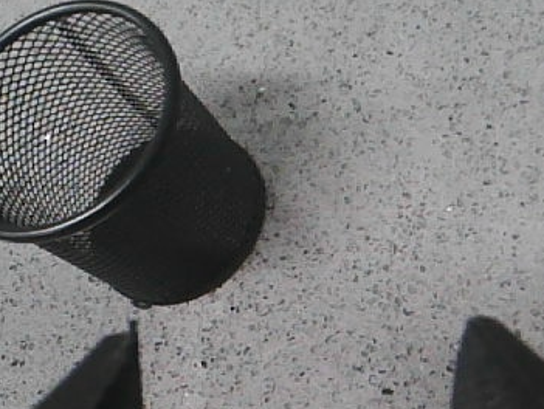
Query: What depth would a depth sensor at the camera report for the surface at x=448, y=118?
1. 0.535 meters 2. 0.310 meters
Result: 2. 0.310 meters
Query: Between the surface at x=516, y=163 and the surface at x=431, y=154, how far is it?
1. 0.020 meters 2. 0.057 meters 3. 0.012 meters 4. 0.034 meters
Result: 4. 0.034 meters
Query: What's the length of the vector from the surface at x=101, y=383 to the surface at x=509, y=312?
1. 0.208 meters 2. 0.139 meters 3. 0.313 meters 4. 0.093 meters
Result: 1. 0.208 meters
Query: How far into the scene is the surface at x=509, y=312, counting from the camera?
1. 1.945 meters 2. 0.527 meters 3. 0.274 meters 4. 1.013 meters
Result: 3. 0.274 meters
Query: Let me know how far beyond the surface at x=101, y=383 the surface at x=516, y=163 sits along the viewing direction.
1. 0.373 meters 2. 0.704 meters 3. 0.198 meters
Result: 3. 0.198 meters
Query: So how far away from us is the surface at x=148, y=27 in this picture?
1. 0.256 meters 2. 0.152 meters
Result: 1. 0.256 meters
